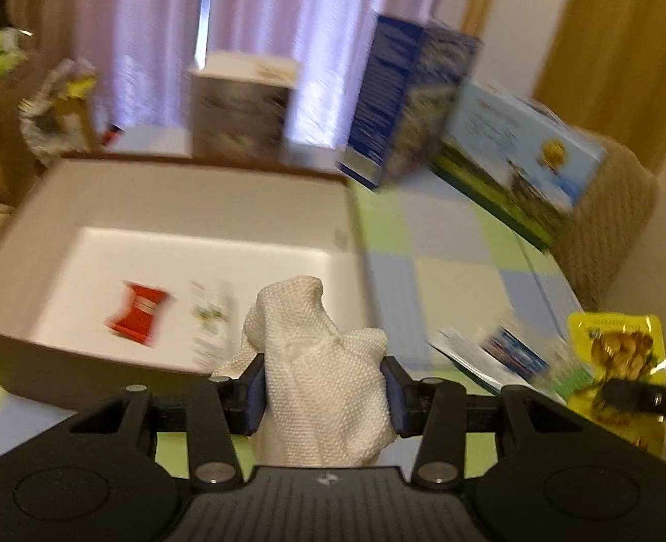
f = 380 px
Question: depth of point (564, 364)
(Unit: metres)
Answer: It's 0.370 metres away.

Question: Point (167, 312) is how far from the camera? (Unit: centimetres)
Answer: Estimated at 37.2 centimetres.

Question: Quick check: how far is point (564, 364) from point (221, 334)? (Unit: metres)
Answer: Roughly 0.376 metres in a straight line.

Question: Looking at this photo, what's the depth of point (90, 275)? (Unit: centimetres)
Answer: Roughly 37.8 centimetres.

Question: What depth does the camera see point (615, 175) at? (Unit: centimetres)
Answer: Depth: 70.0 centimetres.

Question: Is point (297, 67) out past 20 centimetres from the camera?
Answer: yep

